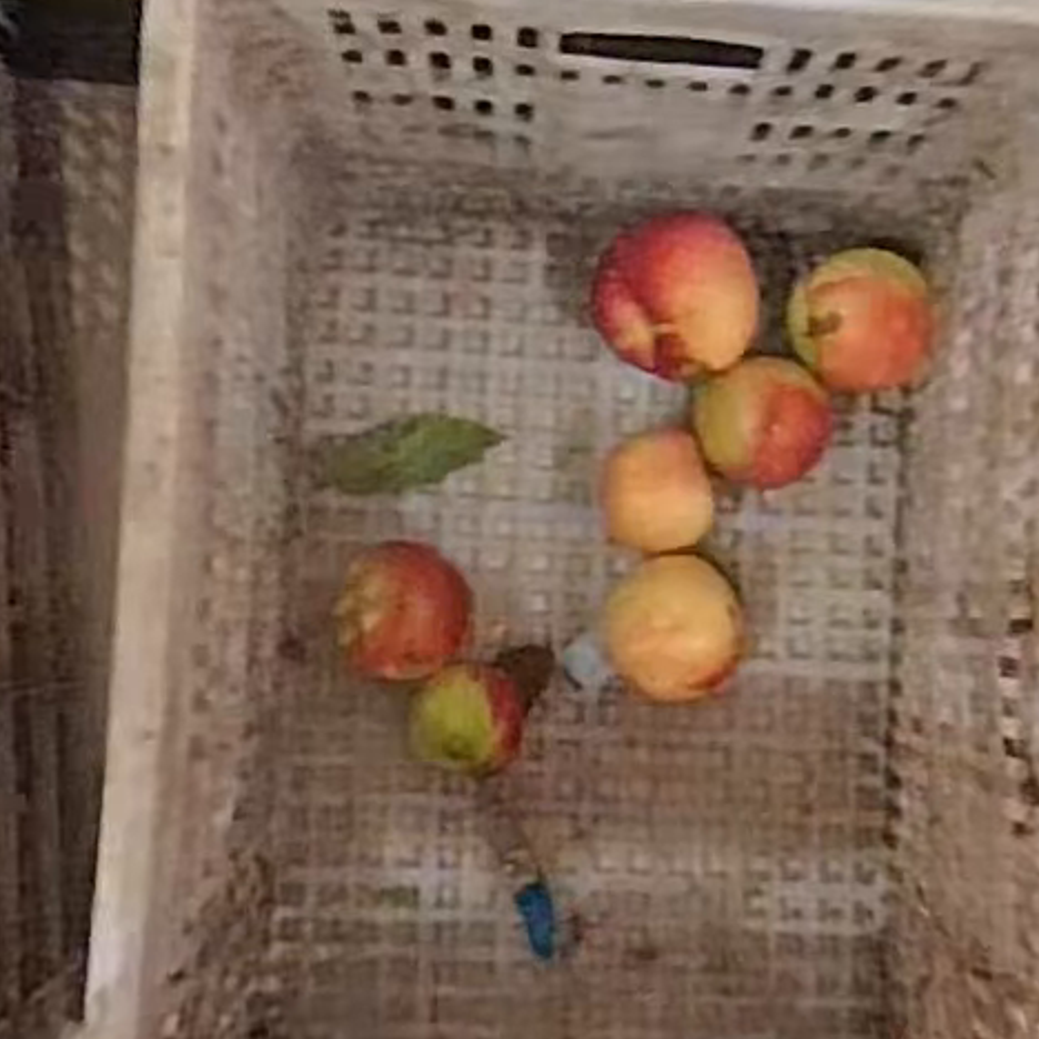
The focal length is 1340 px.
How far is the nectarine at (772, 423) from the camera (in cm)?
66.2
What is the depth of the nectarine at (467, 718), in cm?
65.1
